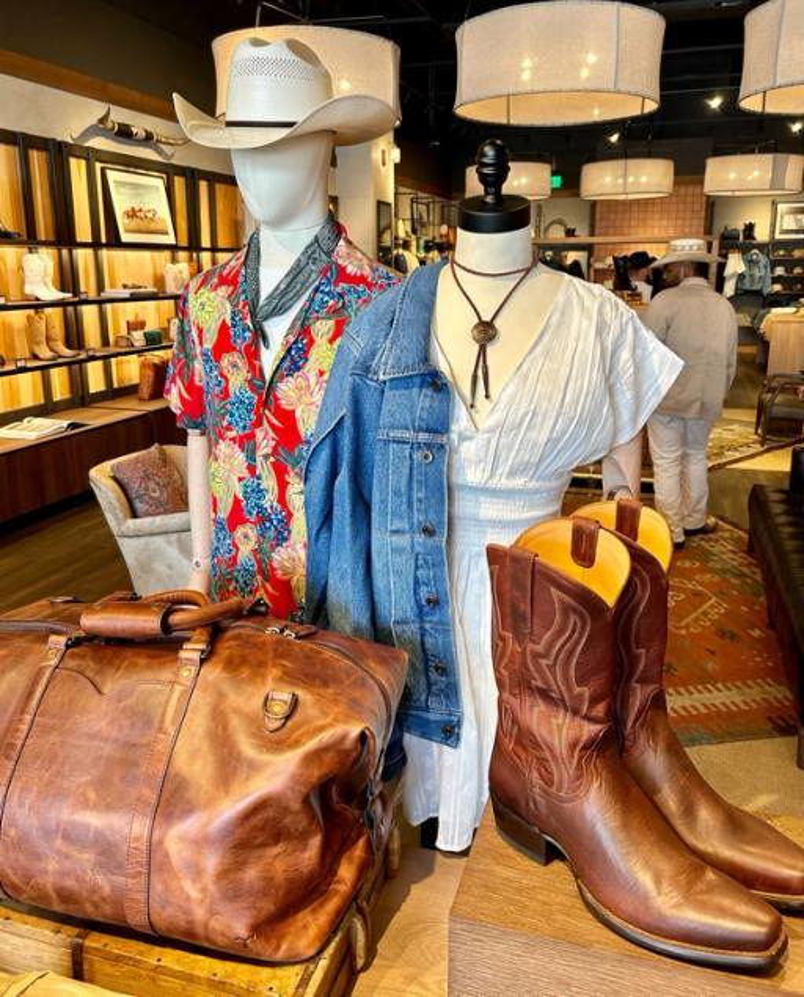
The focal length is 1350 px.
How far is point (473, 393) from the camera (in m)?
2.228
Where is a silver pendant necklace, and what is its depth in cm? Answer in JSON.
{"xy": [486, 325], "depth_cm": 222.3}
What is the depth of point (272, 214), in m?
2.336
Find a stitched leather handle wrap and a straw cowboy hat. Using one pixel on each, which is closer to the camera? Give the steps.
Stitched leather handle wrap: pixel (159, 616), depth ≈ 179.9 cm
Straw cowboy hat: pixel (283, 102), depth ≈ 225.7 cm
Comparison: 179.9 < 225.7
Closer to the camera: stitched leather handle wrap
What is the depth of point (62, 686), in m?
1.797
